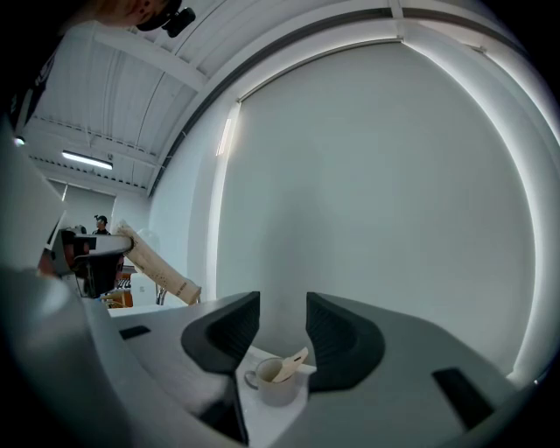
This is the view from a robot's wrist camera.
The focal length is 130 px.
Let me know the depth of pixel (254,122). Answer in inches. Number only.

31.0

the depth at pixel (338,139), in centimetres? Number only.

46.0

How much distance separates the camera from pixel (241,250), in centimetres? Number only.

61.6

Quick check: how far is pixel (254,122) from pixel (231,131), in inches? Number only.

10.7

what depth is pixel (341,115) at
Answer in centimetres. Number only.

46.5

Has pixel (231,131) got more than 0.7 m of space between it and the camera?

yes

